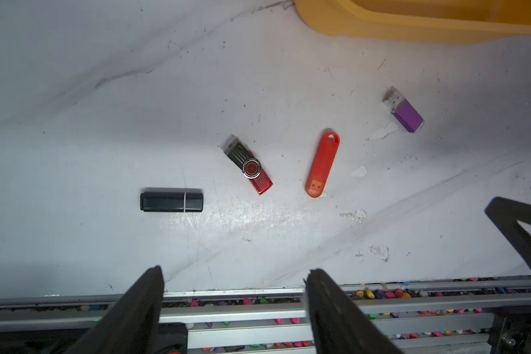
Input: Along the approach direction, how far must the gripper still advance to reach the shallow yellow-orange plastic storage box @ (383,3) in inches? Leave out the unit.
Output: 7.3
Input: I need to line up with the shallow yellow-orange plastic storage box @ (383,3). How far sideways in inches?
Output: right 5.4
